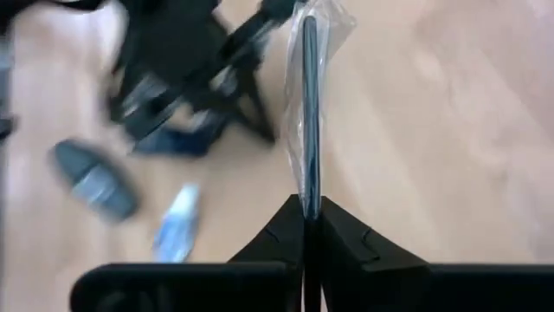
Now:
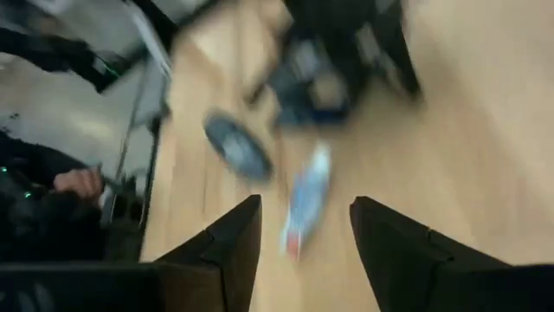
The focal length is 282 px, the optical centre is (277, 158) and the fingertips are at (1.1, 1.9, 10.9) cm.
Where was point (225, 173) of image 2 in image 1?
[89, 219]
